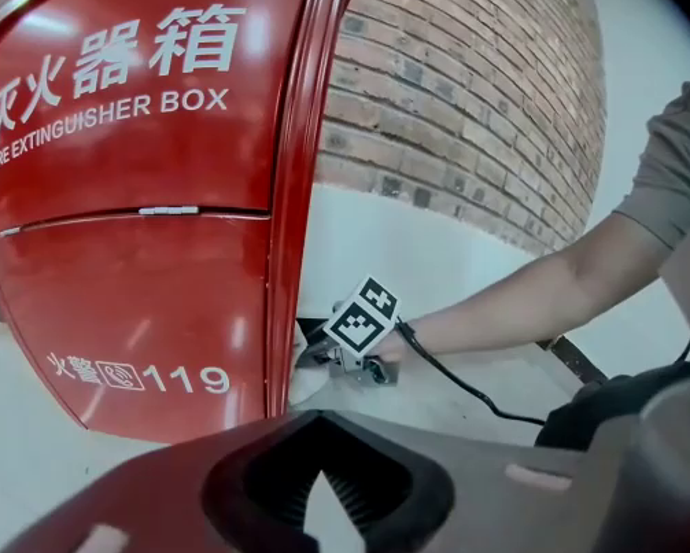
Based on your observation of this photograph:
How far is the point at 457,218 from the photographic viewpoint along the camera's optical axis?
1.592 ft

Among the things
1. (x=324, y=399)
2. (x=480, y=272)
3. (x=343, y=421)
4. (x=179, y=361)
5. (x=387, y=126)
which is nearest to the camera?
(x=343, y=421)

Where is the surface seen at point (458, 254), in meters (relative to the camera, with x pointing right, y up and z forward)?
(0.290, 0.061, 0.510)

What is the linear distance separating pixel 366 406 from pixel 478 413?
0.276 meters

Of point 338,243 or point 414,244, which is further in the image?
point 414,244

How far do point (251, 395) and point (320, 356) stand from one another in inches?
5.69

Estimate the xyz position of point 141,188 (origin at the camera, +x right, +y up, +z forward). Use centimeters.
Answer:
(-10.9, 5.4, 8.1)

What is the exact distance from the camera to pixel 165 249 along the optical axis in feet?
0.320

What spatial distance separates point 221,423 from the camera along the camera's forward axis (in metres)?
0.166

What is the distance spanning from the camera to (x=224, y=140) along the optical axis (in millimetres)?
89

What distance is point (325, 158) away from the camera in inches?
14.16

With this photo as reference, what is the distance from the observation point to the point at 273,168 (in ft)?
0.339

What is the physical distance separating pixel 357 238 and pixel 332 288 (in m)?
0.115

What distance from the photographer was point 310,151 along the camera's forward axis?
4.18 inches

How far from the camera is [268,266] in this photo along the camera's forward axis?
123 mm

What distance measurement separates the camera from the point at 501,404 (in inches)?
16.57

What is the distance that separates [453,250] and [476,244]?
0.088 m

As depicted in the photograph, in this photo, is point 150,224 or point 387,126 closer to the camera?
point 150,224

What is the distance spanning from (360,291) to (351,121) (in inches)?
12.35

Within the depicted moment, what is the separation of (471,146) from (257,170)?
0.524 m

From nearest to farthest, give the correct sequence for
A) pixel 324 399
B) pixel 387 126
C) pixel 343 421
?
1. pixel 343 421
2. pixel 324 399
3. pixel 387 126

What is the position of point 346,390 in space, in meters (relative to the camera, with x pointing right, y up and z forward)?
(0.007, -0.211, 0.349)

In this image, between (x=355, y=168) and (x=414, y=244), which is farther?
(x=414, y=244)
